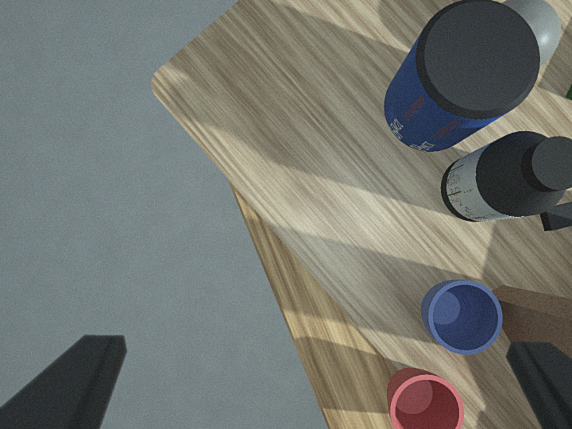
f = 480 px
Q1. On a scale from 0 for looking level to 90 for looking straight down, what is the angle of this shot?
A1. 86°

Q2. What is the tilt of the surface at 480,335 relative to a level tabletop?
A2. 85°

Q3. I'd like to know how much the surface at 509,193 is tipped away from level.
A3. 61°

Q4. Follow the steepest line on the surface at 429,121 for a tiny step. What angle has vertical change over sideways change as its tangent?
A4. 90°

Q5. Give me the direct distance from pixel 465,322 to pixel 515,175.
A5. 5.4 inches

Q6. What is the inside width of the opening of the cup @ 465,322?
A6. 1.8 inches

